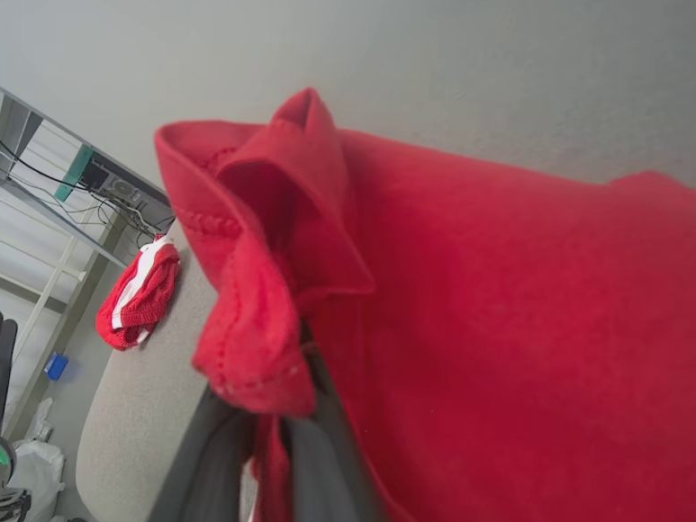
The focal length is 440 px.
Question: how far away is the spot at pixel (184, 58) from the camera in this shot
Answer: 0.822 meters.

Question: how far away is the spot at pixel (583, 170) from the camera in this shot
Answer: 0.209 meters.

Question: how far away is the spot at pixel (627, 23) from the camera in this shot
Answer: 0.236 meters.

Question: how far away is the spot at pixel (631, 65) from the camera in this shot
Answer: 0.221 meters.

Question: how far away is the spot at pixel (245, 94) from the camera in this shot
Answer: 0.883 meters.

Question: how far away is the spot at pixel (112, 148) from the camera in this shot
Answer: 1.132 meters.

